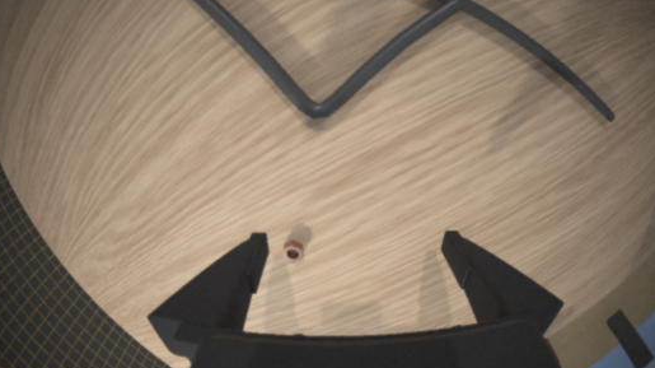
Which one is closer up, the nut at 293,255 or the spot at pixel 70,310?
The nut at 293,255.

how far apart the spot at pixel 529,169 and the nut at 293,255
13.2 centimeters.

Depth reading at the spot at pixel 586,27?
7.8 centimeters.

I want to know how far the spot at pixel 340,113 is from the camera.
10.8 centimeters.

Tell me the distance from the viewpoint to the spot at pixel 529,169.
11.3 centimeters.

